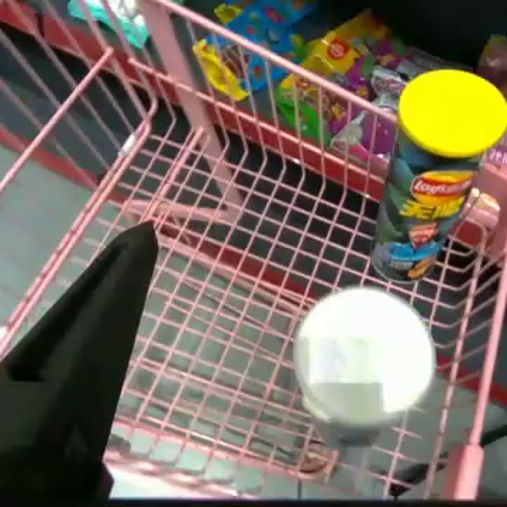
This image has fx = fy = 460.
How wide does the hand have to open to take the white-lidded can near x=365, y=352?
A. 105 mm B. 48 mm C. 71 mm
C
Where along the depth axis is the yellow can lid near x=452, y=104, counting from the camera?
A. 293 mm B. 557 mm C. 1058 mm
A
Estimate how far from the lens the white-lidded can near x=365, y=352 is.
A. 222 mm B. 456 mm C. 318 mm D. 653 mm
A
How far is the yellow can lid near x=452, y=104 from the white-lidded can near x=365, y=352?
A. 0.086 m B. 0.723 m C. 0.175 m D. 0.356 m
C
